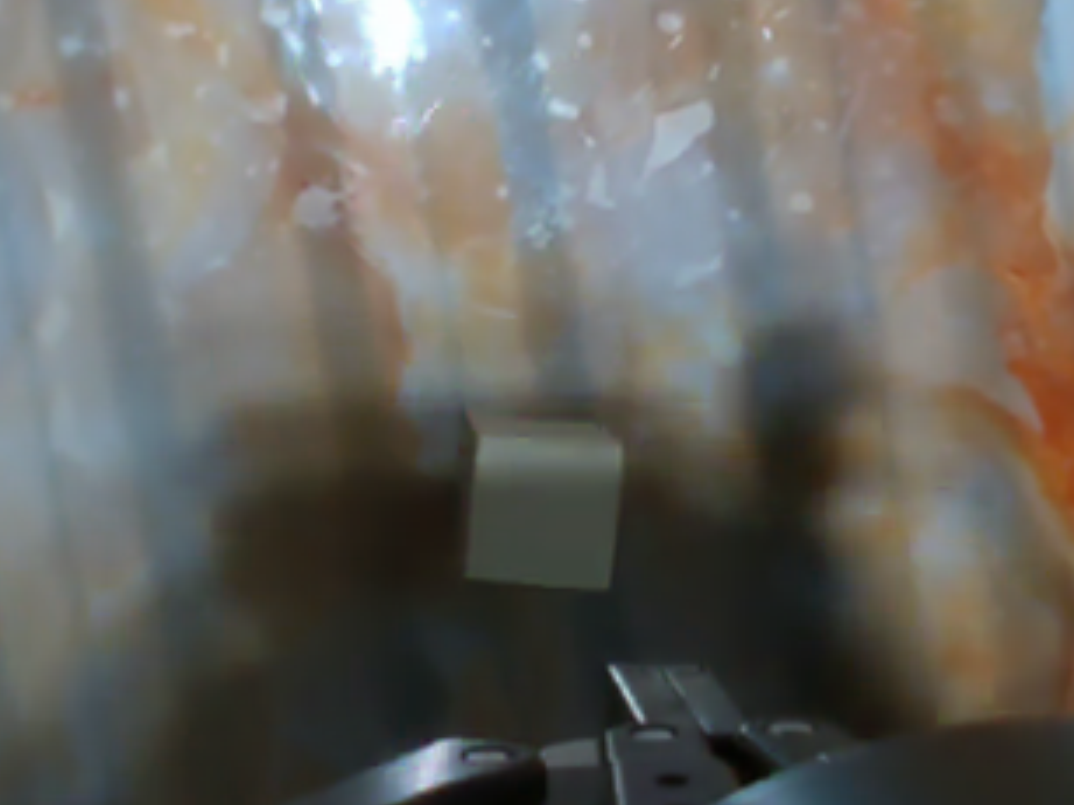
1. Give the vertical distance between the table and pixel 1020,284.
approx. 0.0 inches
